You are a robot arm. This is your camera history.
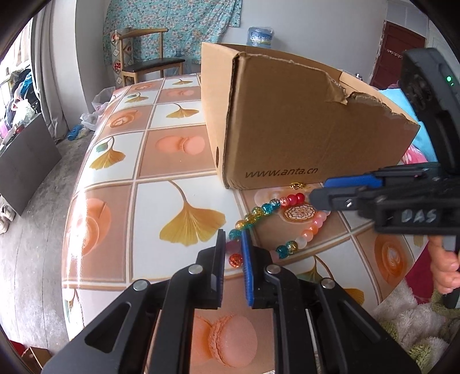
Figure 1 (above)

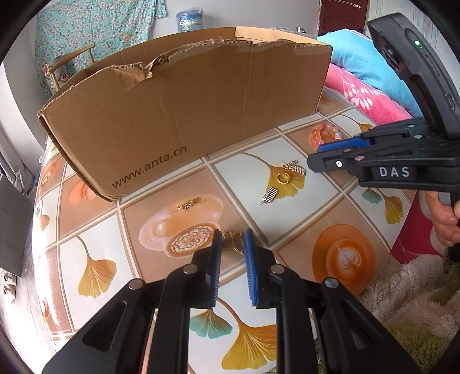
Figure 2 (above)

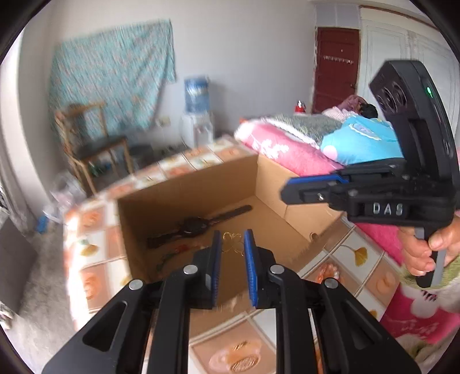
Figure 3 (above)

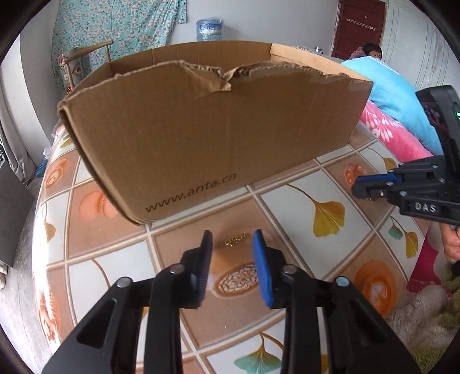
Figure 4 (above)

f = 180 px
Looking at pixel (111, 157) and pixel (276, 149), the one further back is pixel (276, 149).
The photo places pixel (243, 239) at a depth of fourteen centimetres.
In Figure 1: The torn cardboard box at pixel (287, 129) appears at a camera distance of twelve centimetres.
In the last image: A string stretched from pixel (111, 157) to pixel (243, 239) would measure eleven centimetres.
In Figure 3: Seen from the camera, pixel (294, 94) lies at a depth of two hundred forty centimetres.
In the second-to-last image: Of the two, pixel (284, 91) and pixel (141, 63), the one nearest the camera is pixel (141, 63).
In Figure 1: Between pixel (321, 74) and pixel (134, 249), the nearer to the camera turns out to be pixel (321, 74).
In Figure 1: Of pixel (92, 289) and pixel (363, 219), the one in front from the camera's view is pixel (92, 289).
